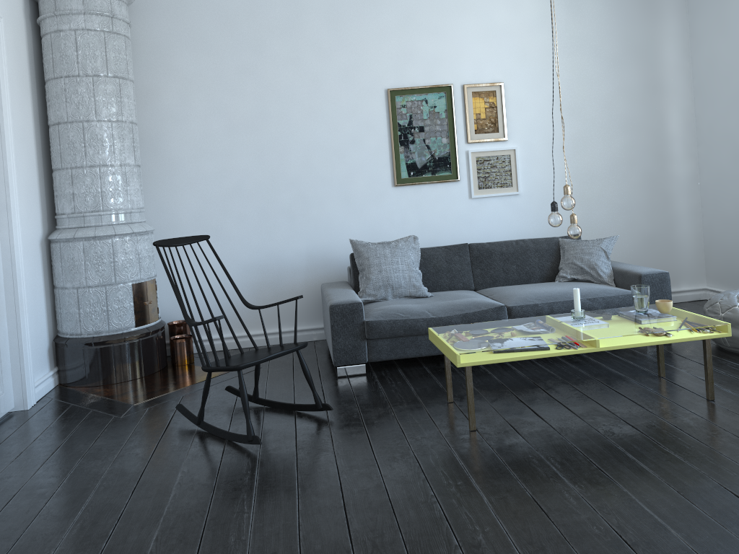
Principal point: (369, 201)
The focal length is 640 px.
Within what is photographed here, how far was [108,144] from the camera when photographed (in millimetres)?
4455

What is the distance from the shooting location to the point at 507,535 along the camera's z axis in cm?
213

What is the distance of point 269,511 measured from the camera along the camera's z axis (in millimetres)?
2420

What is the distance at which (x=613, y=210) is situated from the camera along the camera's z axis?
5560mm

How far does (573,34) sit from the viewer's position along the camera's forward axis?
550 centimetres

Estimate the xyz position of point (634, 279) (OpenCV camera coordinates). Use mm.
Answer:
(1851, 546, 4434)

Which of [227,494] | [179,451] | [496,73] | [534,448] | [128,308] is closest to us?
[227,494]

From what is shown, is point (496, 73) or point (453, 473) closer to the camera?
point (453, 473)

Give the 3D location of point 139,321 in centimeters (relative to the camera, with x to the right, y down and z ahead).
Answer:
(-163, 85, 451)

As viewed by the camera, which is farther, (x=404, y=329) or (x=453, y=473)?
(x=404, y=329)

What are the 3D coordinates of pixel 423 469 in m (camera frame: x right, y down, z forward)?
(0.23, 1.13, 2.68)

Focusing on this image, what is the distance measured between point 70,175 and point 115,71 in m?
0.80

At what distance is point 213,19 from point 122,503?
371 centimetres

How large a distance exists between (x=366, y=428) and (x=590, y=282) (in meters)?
2.43

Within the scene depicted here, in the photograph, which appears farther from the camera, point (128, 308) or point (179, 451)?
point (128, 308)

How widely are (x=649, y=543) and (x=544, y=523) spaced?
334mm

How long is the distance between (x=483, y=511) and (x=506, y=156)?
3551 millimetres

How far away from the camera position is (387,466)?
8.99ft

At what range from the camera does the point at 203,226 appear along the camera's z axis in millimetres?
5109

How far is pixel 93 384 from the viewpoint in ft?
14.2

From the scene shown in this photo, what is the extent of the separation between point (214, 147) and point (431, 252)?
193cm

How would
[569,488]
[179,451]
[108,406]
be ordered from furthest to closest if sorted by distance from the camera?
[108,406], [179,451], [569,488]

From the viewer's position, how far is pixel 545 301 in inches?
168
